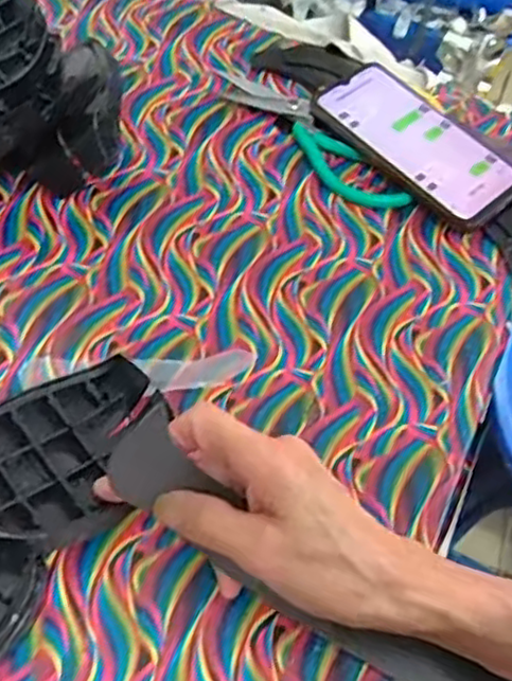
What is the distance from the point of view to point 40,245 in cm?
48.5

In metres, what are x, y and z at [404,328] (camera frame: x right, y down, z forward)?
(0.098, -0.008, 0.469)

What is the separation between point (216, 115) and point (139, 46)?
0.104 metres

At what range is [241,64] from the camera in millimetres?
595

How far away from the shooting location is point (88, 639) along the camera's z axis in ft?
1.176

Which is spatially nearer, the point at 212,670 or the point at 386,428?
the point at 212,670

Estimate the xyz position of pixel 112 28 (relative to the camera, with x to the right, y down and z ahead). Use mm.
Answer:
(-123, -270, 610)

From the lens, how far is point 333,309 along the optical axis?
0.474m

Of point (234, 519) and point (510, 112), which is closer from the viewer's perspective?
point (234, 519)

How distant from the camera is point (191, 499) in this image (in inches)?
13.59

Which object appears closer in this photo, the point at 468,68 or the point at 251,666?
the point at 251,666

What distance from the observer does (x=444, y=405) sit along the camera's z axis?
438mm

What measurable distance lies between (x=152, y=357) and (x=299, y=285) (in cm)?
11.1

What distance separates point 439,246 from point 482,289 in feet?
0.148

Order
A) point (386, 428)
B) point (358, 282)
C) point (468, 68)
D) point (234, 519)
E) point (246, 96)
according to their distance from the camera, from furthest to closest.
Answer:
1. point (468, 68)
2. point (246, 96)
3. point (358, 282)
4. point (386, 428)
5. point (234, 519)

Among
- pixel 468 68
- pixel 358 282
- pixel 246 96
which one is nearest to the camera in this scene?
pixel 358 282

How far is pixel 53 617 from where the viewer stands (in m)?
0.362

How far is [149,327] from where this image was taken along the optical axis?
1.494ft

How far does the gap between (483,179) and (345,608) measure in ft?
1.104

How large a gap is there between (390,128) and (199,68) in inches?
6.88

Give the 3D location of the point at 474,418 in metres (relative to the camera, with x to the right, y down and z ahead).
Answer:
(0.135, 0.048, 0.438)

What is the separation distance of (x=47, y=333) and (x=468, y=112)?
1.288 ft

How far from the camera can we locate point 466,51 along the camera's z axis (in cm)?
164.0
